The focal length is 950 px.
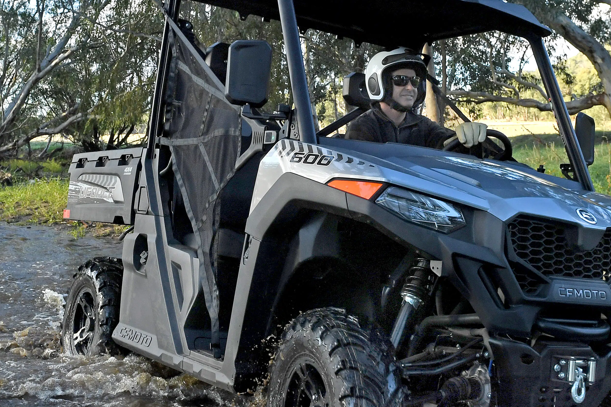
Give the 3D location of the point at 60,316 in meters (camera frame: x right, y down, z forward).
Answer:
(-1.95, 0.90, 7.58)

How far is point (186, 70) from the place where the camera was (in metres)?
5.08

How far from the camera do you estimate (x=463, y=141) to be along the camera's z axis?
4950 millimetres

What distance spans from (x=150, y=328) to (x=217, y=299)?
0.70m

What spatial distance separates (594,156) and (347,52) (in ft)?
7.10

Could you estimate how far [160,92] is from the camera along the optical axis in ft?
17.2

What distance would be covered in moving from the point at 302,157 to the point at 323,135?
1.12 ft

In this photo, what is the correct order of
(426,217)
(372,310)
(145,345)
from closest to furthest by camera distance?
(426,217) → (372,310) → (145,345)

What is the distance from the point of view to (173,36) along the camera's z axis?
16.8 feet

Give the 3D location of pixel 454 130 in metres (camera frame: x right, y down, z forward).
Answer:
(0.81, -0.40, 5.20)

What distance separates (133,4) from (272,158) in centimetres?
2610

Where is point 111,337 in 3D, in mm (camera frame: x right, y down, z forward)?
(-1185, 809, 5818)

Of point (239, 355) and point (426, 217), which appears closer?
point (426, 217)

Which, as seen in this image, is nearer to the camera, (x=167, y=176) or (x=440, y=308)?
(x=440, y=308)

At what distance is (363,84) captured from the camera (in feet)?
16.2

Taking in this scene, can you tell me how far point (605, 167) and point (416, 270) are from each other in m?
11.2

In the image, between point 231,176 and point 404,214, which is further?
point 231,176

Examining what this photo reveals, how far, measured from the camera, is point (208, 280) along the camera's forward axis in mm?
4601

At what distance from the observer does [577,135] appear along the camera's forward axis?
488cm

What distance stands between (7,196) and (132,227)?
13622mm

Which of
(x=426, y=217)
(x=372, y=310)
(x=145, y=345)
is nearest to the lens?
(x=426, y=217)

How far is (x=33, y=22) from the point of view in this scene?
98.2ft

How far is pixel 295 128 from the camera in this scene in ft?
13.3
